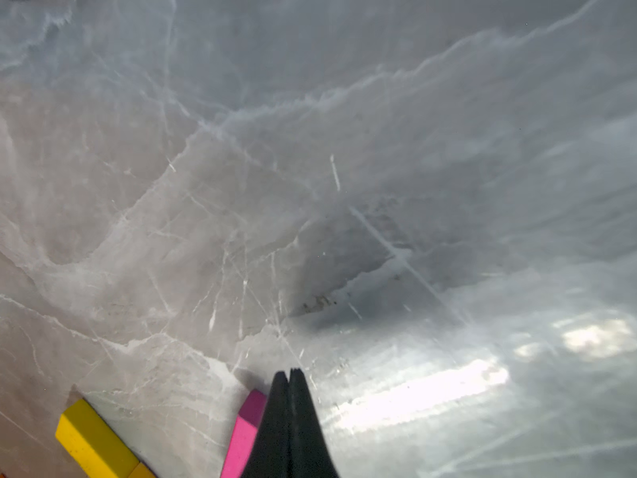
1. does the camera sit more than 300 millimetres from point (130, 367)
No.
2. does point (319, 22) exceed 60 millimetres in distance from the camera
Yes.
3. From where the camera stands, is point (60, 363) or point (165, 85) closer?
That's point (165, 85).
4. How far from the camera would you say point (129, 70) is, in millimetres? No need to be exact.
103 millimetres, roughly.
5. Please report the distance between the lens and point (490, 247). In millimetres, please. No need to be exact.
That's 85 millimetres.
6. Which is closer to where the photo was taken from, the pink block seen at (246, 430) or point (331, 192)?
Point (331, 192).
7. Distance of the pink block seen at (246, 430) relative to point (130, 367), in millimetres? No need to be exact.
They're about 87 millimetres apart.
